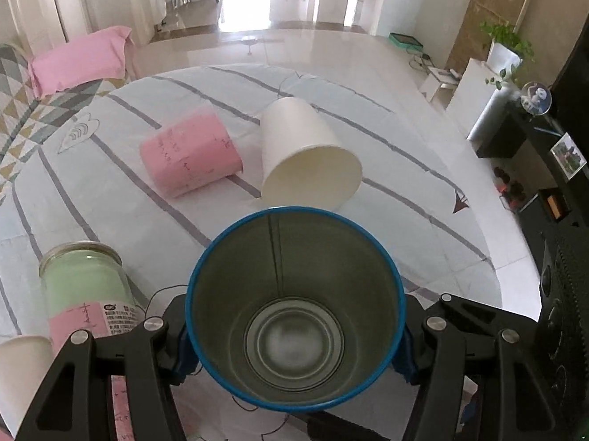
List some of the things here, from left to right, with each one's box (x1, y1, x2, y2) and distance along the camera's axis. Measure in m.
pink paper packet: [140, 107, 242, 198], 0.187 m
white paper cup: [261, 97, 362, 210], 0.174 m
green box: [388, 33, 423, 52], 2.147 m
white cabinet: [446, 58, 498, 138], 1.286 m

